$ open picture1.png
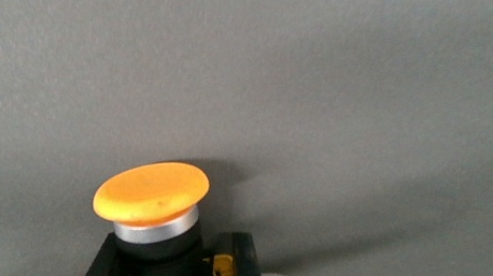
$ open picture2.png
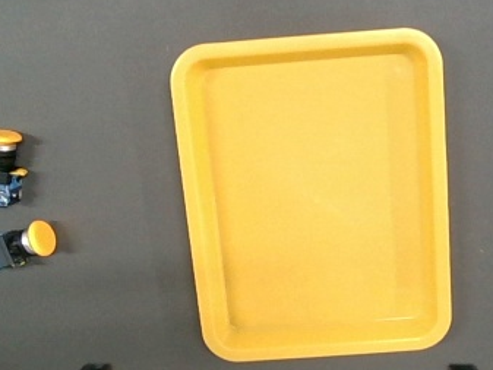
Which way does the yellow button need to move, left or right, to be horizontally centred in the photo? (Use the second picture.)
right

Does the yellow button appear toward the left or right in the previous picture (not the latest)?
left

